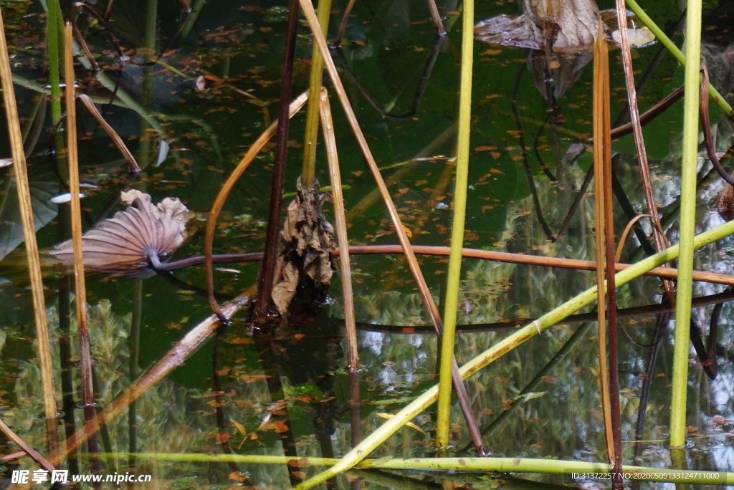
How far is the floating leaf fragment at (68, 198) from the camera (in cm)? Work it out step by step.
Edges: (49, 201), (84, 193)
Actual size ≈ 4.2 cm
Size in the image = √((84 − 49)² + (201 − 193)²) = 36 px
Focal length ≈ 9000 px
Depth = focal length × actual size ÷ size in the image = 9000 × 4.2 ÷ 36 = 1050.0 cm
